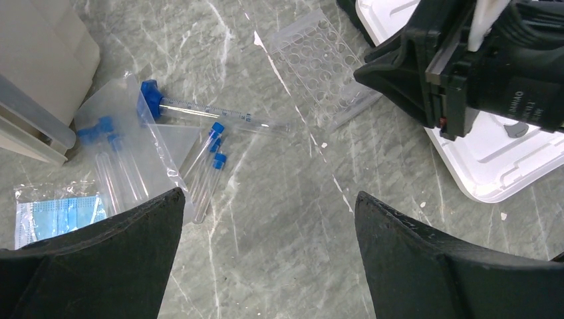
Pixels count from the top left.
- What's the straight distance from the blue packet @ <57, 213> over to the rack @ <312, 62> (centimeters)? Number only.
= 35.1
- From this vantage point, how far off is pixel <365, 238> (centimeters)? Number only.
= 12.9
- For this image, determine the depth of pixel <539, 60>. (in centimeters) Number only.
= 12.7
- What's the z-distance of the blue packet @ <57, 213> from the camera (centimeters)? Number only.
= 31.7
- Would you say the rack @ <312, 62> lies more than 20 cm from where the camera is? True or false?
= true
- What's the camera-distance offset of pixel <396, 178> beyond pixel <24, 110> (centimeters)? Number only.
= 13.7
